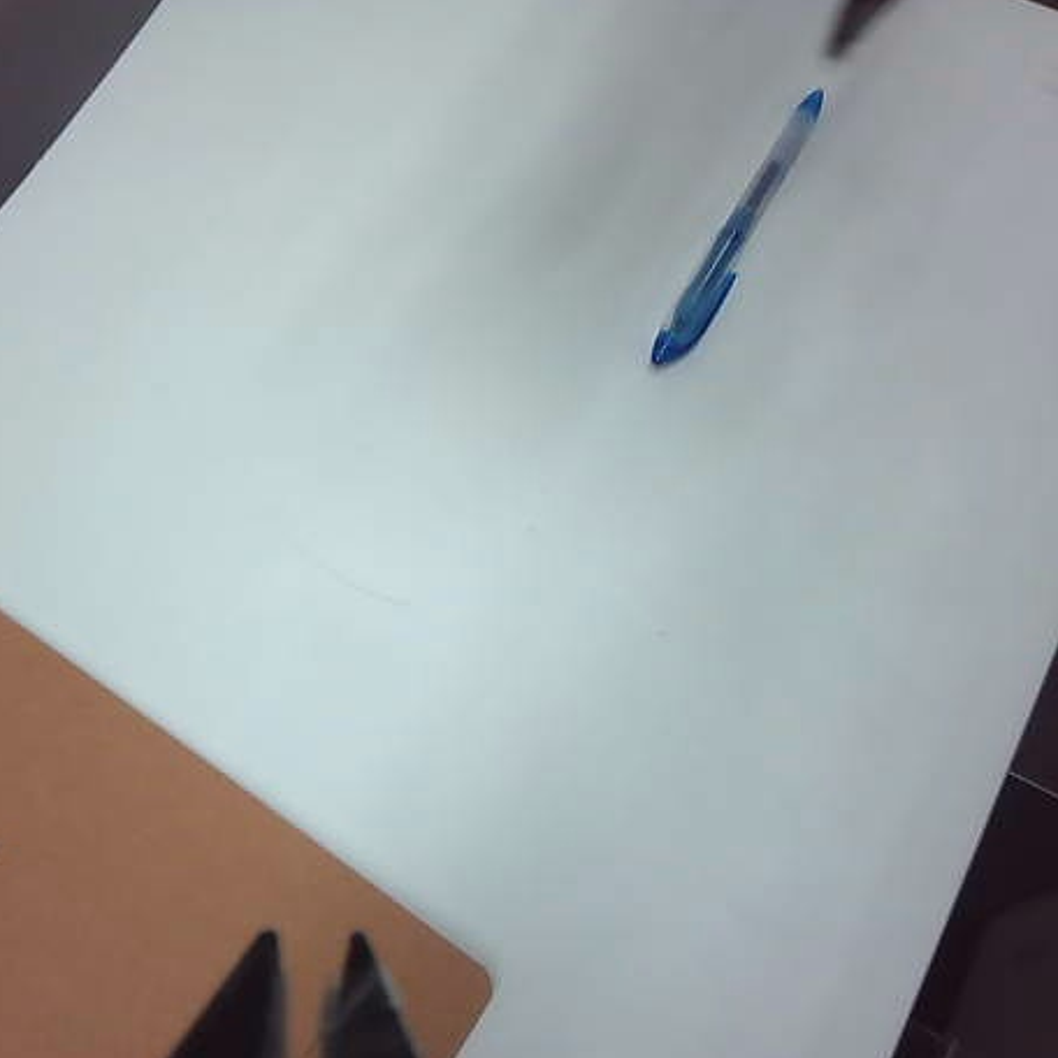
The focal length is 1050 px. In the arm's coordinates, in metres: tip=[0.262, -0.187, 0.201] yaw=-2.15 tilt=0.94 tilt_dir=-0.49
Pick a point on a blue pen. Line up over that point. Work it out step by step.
Blue pen: pixel (704, 295)
Where the gripper would land: (479, 1018)
Gap right in the image ≈ 0.090 m
Gap up in the image ≈ 0.256 m
Image right, in the arm's axes = (cos(yaw), sin(yaw)) = (cos(-2.15), sin(-2.15)) = (-0.547, -0.837)
Image up, in the arm's axes = (-sin(yaw), cos(yaw)) = (0.837, -0.547)
Move = gap right × image right + gap up × image up = 0.090 × (-0.547, -0.837) + 0.256 × (0.837, -0.547) = (0.165, -0.215) m
New position = tip + move = (0.262, -0.187) + (0.165, -0.215) = (0.427, -0.402) m
Length of the move = √(0.165² + (-0.215)²) = 0.271 m
Lined up to begin with (within 0.02 m)? 0.271 ≥ 0.02, so no
